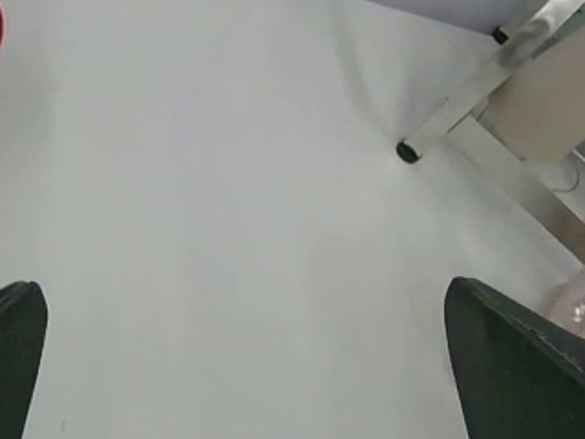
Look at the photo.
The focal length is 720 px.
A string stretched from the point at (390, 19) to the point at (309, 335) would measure 37.6 cm.
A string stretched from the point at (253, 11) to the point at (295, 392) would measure 34.4 cm.
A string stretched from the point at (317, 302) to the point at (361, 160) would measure 14.9 cm.
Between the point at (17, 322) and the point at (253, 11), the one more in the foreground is the point at (17, 322).
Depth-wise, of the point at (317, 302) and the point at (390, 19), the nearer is the point at (317, 302).
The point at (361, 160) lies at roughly 60.9 cm from the camera.
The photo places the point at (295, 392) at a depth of 47.2 cm.
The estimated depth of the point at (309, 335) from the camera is 49.9 cm.
